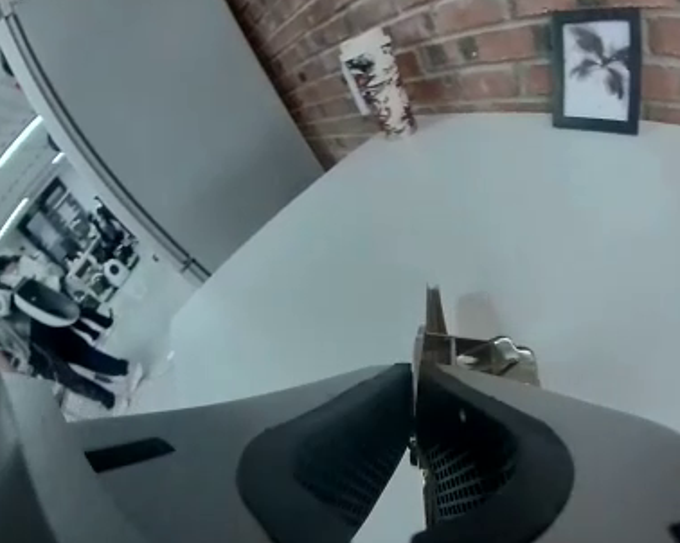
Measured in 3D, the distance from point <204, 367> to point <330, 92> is 669 mm.
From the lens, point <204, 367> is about 311 mm away.
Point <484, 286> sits 187 mm from the camera.
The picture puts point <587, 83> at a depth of 181 mm.
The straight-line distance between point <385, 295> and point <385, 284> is 12 mm.
